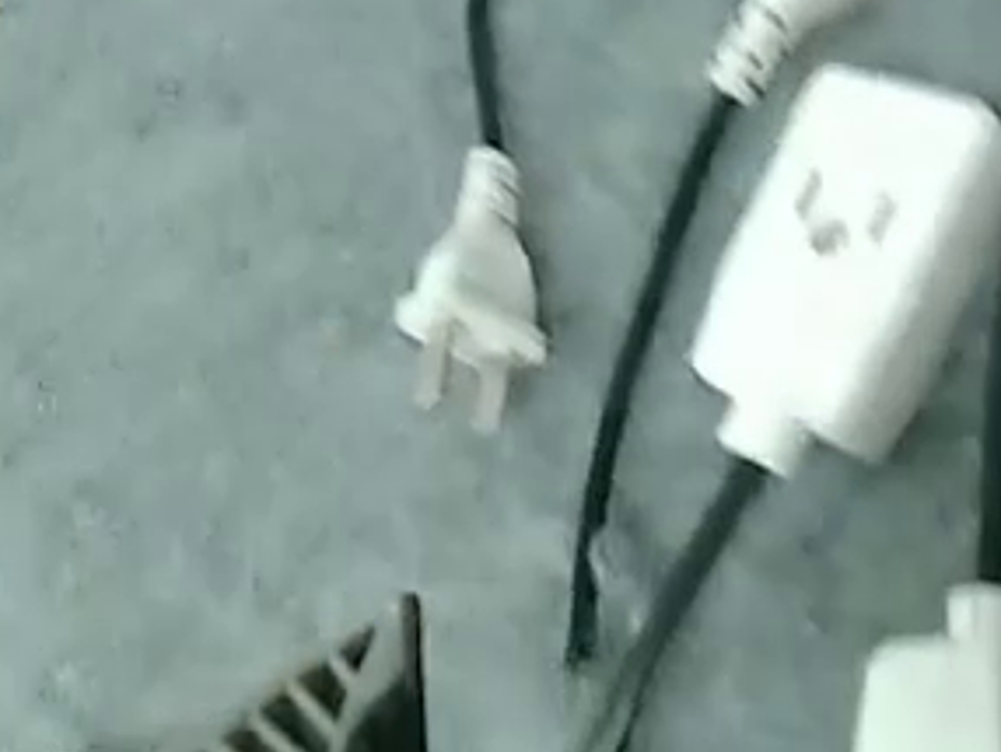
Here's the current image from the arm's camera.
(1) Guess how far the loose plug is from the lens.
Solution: 0.263 m.
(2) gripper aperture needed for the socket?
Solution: 0.034 m.
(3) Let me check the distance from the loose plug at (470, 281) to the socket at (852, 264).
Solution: 0.072 m.
